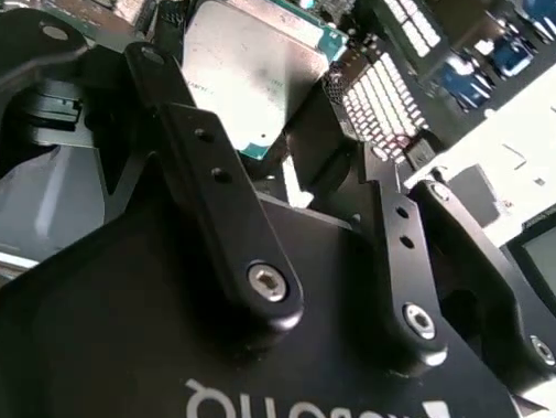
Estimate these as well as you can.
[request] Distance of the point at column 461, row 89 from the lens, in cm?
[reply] I'd estimate 21.2 centimeters.
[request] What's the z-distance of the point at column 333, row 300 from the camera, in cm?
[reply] Estimated at 8.4 centimeters.
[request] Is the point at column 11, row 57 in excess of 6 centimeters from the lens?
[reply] yes
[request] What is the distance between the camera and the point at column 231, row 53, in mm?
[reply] That's 145 millimeters.
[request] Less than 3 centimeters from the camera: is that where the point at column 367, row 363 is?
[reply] no
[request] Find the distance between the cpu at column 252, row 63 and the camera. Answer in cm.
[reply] It's 14.8 centimeters away.
